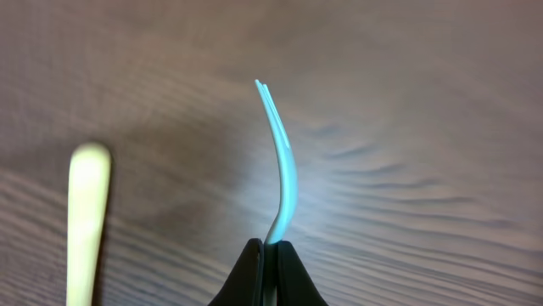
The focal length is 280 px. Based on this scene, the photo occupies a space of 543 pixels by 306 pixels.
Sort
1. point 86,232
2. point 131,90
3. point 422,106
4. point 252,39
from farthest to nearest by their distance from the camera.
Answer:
point 422,106, point 252,39, point 131,90, point 86,232

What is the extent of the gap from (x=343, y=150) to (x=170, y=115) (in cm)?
12.7

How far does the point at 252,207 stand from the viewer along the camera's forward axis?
0.622 ft

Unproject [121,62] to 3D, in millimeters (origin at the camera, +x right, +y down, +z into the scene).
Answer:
(-102, -62, 185)

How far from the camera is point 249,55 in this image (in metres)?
0.20

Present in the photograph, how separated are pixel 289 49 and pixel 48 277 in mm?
217

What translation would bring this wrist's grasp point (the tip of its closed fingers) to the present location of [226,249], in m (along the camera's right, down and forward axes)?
(-0.030, 0.029, 0.087)

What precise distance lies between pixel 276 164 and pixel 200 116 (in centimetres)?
6.2

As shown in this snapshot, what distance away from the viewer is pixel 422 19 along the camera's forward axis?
0.791ft

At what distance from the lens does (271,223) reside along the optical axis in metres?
0.19

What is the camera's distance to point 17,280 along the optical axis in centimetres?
15.7

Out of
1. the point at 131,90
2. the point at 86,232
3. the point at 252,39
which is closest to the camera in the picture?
the point at 86,232

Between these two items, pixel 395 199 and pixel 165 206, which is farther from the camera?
pixel 395 199

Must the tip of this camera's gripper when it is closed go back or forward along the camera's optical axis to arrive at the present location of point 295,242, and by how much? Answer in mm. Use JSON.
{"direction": "forward", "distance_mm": 97}

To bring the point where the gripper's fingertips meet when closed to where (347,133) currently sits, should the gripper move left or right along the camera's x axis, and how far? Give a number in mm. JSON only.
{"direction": "right", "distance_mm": 58}

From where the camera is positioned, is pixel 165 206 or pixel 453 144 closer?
pixel 165 206

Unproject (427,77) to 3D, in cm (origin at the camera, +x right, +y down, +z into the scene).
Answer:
(13.2, -6.5, 23.4)

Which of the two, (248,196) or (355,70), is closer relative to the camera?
(248,196)

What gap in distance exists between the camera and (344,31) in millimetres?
223

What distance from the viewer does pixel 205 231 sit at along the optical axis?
18.2 cm

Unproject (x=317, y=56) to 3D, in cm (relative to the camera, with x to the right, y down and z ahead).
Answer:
(3.5, -7.6, 21.5)

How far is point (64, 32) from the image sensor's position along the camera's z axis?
180 mm

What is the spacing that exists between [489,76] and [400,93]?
0.10m

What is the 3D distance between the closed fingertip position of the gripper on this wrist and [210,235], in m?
0.10

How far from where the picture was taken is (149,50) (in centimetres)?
19.0

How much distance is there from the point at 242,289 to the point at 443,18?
0.946ft

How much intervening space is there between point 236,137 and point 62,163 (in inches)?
4.32
